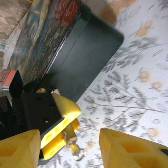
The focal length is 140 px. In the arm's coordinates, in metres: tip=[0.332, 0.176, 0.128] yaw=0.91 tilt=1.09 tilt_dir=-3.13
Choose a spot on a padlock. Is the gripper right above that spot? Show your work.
Padlock: at (70, 137)
Going straight down, the gripper lands at: (142, 132)
Gap right in the picture: about -0.045 m
Gap up in the picture: about -0.004 m
Picture right, in the arm's axes = (cos(yaw), sin(yaw)) = (cos(0.91), sin(0.91)) = (0.614, 0.790)
Picture up, in the arm's axes = (-sin(yaw), cos(yaw)) = (-0.790, 0.614)
Move = gap right * picture right + gap up * picture up = -0.045 * (0.614, 0.790) + (-0.004) * (-0.790, 0.614) = (-0.024, -0.038) m
New position = tip + move = (0.332, 0.176) + (-0.024, -0.038) = (0.308, 0.138) m
Distance to move = sqrt((-0.024)^2 + (-0.038)^2) = 0.045 m
Lined up (within 0.02 m)? 0.045 >= 0.02, so no
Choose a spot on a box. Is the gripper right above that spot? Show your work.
Box: at (95, 45)
Going straight down, the gripper lands at: (142, 132)
Gap right in the picture: about -0.012 m
Gap up in the picture: about 0.102 m
Picture right, in the arm's axes = (cos(yaw), sin(yaw)) = (cos(0.91), sin(0.91)) = (0.614, 0.790)
Picture up, in the arm's axes = (-sin(yaw), cos(yaw)) = (-0.790, 0.614)
Move = gap right * picture right + gap up * picture up = -0.012 * (0.614, 0.790) + 0.102 * (-0.790, 0.614) = (-0.088, 0.053) m
New position = tip + move = (0.332, 0.176) + (-0.088, 0.053) = (0.244, 0.229) m
Distance to move = sqrt((-0.088)^2 + 0.053^2) = 0.103 m
Lined up (within 0.02 m)? 0.103 >= 0.02, so no
